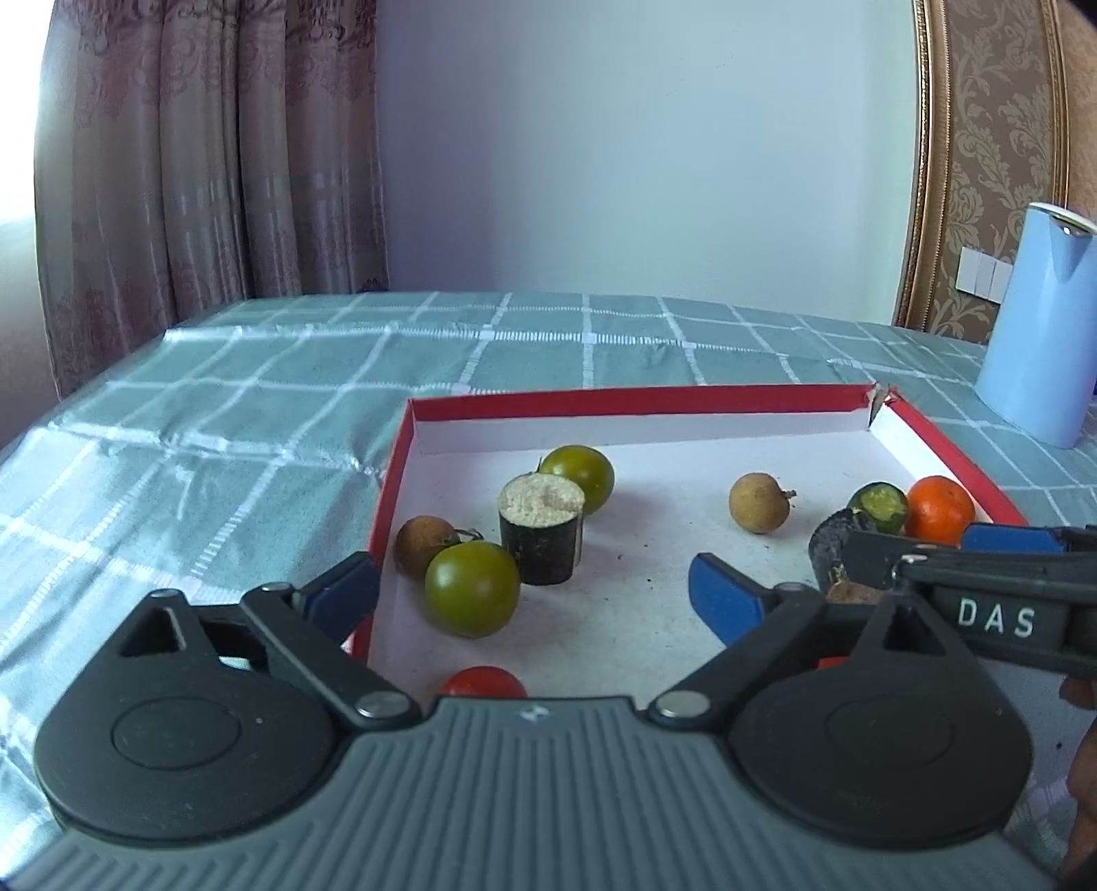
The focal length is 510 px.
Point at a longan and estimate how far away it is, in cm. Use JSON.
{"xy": [426, 545], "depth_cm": 18.9}
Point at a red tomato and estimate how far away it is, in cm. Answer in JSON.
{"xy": [481, 681], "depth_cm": 14.0}
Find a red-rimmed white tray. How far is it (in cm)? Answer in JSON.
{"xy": [631, 399], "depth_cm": 28.8}
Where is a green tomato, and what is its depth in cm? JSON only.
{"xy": [472, 589], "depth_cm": 16.8}
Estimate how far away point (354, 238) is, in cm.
116.8
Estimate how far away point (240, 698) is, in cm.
5.5
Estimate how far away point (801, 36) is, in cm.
68.5
